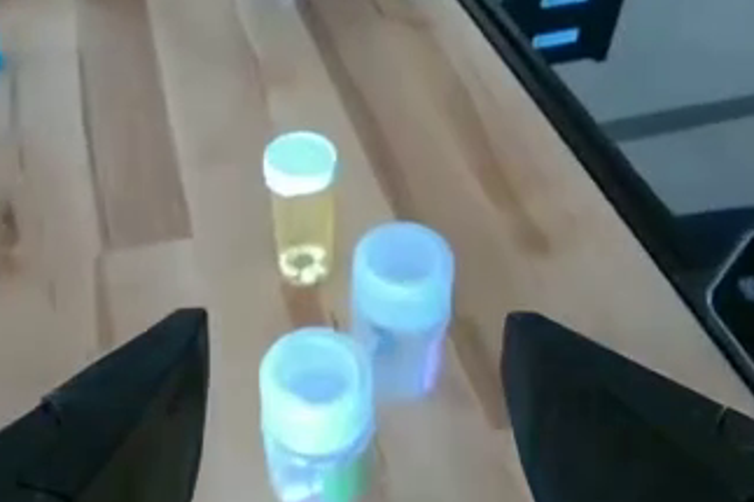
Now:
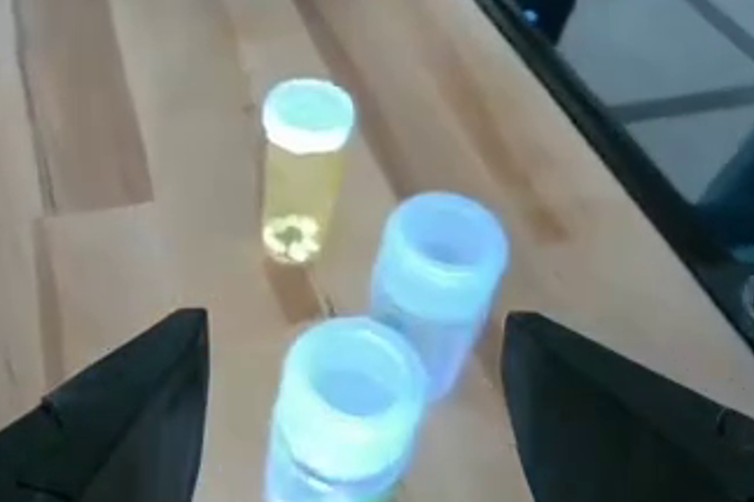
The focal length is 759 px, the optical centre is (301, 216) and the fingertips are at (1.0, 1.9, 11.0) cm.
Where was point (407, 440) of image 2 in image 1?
[364, 423]
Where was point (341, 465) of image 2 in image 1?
[311, 444]
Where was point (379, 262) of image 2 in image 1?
[354, 283]
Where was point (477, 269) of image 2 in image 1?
[429, 287]
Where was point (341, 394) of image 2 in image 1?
[305, 388]
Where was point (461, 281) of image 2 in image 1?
[417, 297]
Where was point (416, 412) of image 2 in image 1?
[367, 400]
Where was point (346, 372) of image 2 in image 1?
[311, 371]
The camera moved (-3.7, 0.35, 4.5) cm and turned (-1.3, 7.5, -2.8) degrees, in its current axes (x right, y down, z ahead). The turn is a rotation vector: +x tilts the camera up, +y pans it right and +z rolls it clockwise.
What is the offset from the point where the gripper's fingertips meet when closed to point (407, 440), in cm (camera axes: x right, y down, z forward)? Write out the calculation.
In image 1: (364, 423)
Lens distortion: small
Corrected for the turn = (364, 423) rotated by (1.3, -7.5, 2.8) degrees = (255, 405)
Shift in x = 255 - 407 = -152 px
Pixels from centre = 255 - 301 = -46 px
Depth = (focal length * move right - pixels from centre * move ahead) / shift = (759 * (-3.7) - (-46) * 4.5) / (-152) = (-2808.3 - (-207)) / (-152) = -2601.3 / (-152) = 17.1 cm
Right of the camera = (x - centre x) * depth / focal length = (407 - 301) * 17.1 / 759 = 2.4 cm
Down from the camera = (y - centre y) * depth / focal length = (440 - 216) * 17.1 / 759 = 5.0 cm
From the fingertips = (right, down, depth) - fingertips = (2.4, 5.0, 17.1) - (1.0, 1.9, 11.0) = (1.4, 3.1, 6.1) cm
Between the fingers? no
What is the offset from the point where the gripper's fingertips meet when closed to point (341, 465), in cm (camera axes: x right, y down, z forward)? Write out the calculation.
In image 1: (311, 444)
Lens distortion: small
Corrected for the turn = (311, 444) rotated by (1.3, -7.5, 2.8) degrees = (201, 425)
Shift in x = 201 - 341 = -140 px
Pixels from centre = 201 - 301 = -100 px
Depth = (focal length * move right - pixels from centre * move ahead) / shift = (759 * (-3.7) - (-100) * 4.5) / (-140) = (-2808.3 - (-450)) / (-140) = -2358.3 / (-140) = 16.8 cm
Right of the camera = (x - centre x) * depth / focal length = (341 - 301) * 16.8 / 759 = 0.9 cm
Down from the camera = (y - centre y) * depth / focal length = (465 - 216) * 16.8 / 759 = 5.5 cm
From the fingertips = (right, down, depth) - fingertips = (0.9, 5.5, 16.8) - (1.0, 1.9, 11.0) = (-0.1, 3.6, 5.8) cm
Between the fingers? no
